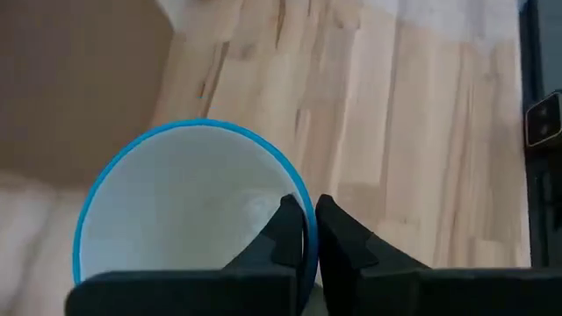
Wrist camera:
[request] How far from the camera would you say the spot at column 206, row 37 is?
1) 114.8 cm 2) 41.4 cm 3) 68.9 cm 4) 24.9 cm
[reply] 2) 41.4 cm
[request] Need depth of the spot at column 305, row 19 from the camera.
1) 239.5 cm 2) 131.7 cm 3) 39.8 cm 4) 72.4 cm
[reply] 3) 39.8 cm
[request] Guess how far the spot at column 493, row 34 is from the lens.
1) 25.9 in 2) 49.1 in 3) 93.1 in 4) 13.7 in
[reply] 4) 13.7 in
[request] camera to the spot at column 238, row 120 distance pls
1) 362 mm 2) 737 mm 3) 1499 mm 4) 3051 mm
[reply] 1) 362 mm
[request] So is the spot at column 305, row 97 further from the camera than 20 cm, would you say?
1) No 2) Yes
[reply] 2) Yes
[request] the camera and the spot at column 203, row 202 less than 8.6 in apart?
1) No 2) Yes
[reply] 2) Yes
